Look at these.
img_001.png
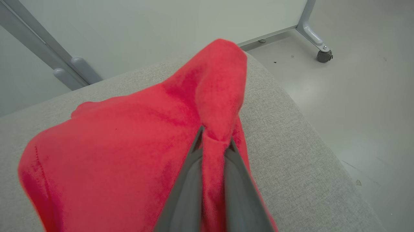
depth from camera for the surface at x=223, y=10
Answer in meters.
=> It's about 0.558 metres away.
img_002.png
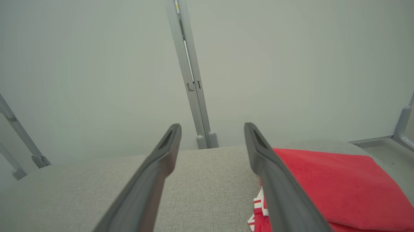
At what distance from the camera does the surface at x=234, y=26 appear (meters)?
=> About 0.580 metres from the camera.
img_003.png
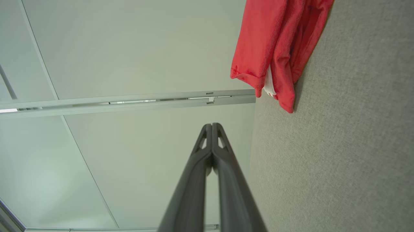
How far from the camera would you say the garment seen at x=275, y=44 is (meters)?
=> Approximately 0.179 metres.
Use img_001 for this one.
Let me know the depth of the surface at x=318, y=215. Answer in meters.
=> 0.153 metres, roughly.
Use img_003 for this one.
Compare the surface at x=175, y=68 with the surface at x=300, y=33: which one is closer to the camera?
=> The surface at x=300, y=33 is closest.
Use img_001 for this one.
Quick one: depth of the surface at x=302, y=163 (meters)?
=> Maybe 0.167 metres.
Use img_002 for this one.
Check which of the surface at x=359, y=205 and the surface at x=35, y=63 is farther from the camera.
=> The surface at x=35, y=63 is deeper.
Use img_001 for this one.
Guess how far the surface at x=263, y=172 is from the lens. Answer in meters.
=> It's about 0.170 metres away.
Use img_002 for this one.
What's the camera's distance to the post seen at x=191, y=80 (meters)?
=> It's roughly 0.662 metres from the lens.
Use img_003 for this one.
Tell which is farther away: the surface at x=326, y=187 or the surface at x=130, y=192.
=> That's the surface at x=130, y=192.
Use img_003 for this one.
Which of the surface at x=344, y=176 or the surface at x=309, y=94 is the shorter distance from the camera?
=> The surface at x=344, y=176 is closer.
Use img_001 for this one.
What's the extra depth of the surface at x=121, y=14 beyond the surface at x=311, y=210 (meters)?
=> It's 0.291 metres deeper.
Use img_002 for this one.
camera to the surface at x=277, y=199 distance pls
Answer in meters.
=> About 0.063 metres from the camera.
